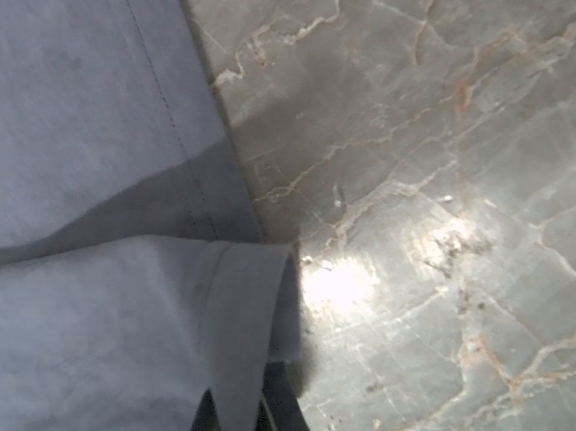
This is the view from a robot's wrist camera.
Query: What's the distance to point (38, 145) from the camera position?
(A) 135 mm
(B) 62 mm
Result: A
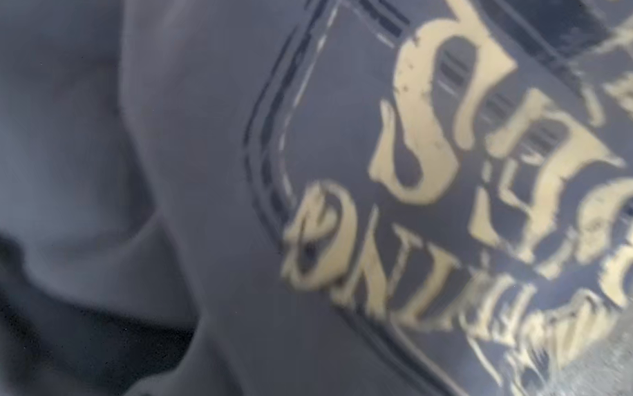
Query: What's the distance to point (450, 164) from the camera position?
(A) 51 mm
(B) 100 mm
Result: B
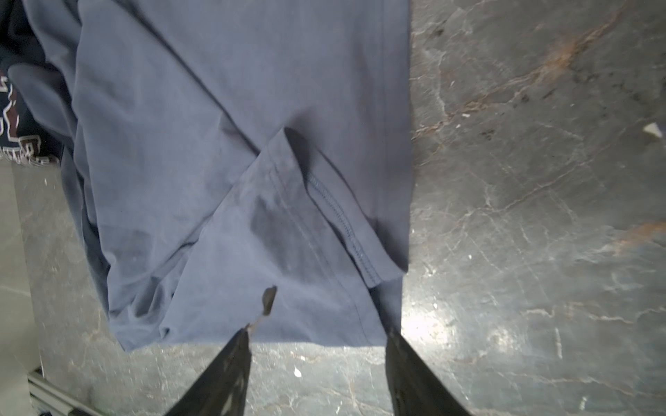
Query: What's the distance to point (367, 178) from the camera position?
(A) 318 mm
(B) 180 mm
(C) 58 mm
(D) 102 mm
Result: B
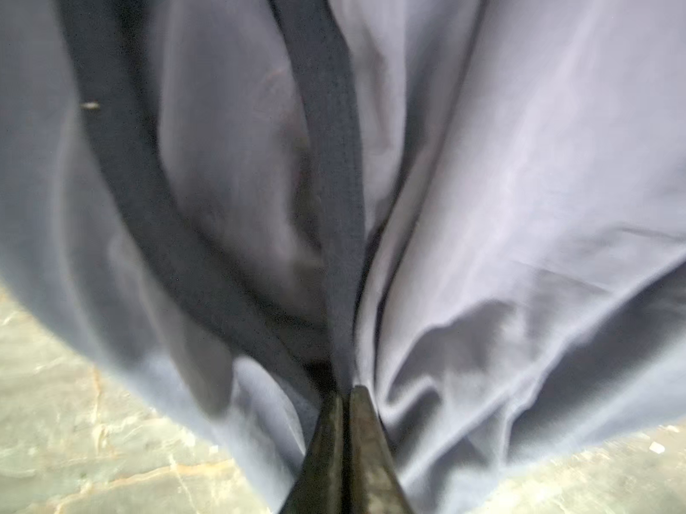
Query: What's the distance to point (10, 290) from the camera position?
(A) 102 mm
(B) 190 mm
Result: A
